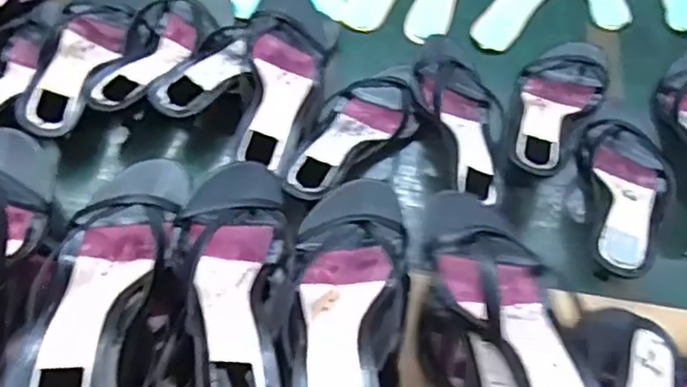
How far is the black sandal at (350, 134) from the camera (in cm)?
68.6
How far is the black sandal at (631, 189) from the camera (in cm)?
65.9
